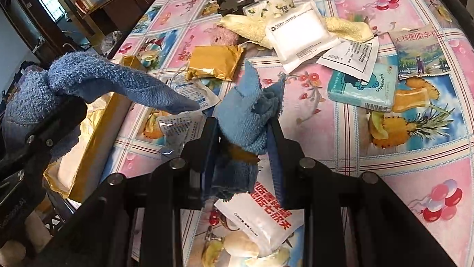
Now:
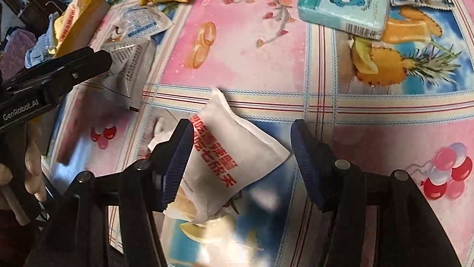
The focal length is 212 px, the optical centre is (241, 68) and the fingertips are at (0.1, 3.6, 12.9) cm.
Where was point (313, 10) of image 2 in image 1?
[340, 94]
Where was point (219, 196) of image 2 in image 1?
[279, 237]
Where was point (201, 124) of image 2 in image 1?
[261, 187]
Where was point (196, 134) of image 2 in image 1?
[257, 194]
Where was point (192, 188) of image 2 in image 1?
[257, 233]
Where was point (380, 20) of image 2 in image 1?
[391, 98]
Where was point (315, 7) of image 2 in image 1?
[341, 91]
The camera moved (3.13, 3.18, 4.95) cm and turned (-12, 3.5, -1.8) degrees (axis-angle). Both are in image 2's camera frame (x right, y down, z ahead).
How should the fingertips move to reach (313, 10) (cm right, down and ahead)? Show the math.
In image 1: (340, 94)
Lens distortion: too large to triangulate
Depth ≈ 15.4 cm
Right of the camera ≈ 5.5 cm
Down from the camera ≈ -4.5 cm
From the fingertips = (right, down, depth) − fingertips = (5.5, -4.5, 15.4) − (0.1, 3.6, 12.9) = (5.4, -8.1, 2.5) cm
If I closed now, would that point be between the fingertips? no
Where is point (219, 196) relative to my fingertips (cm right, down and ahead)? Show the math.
In image 1: (279, 237)
Lens distortion: too large to triangulate
Depth ≈ 11.0 cm
Right of the camera ≈ -1.3 cm
Down from the camera ≈ 7.7 cm
From the fingertips = (right, down, depth) − fingertips = (-1.3, 7.7, 11.0) − (0.1, 3.6, 12.9) = (-1.4, 4.1, -1.9) cm
If I closed now, would that point be between the fingertips? no
